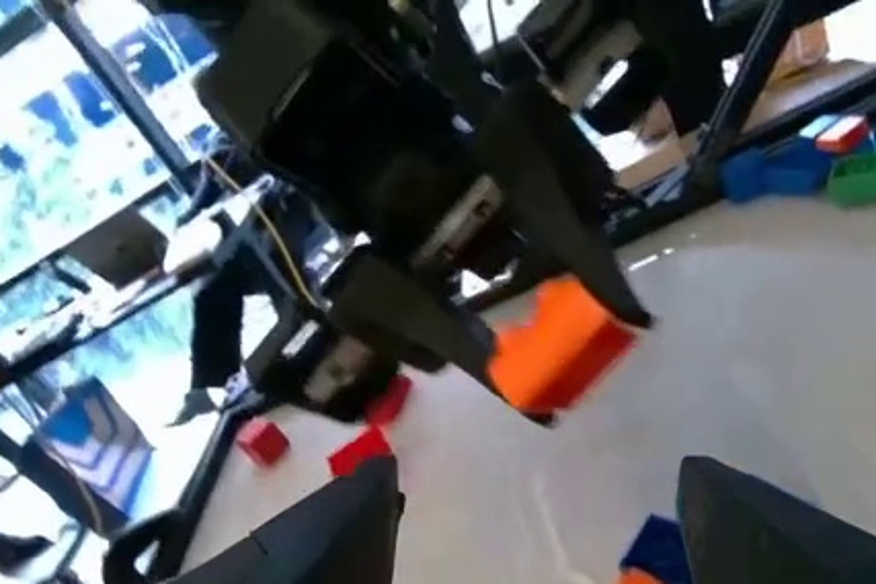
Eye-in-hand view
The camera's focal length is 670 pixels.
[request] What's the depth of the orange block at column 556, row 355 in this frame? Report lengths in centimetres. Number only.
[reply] 17.9
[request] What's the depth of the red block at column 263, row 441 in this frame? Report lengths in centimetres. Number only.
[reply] 59.6
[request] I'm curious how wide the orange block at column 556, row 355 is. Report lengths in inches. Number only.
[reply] 1.0
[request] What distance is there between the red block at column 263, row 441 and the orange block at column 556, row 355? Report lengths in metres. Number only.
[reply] 0.468
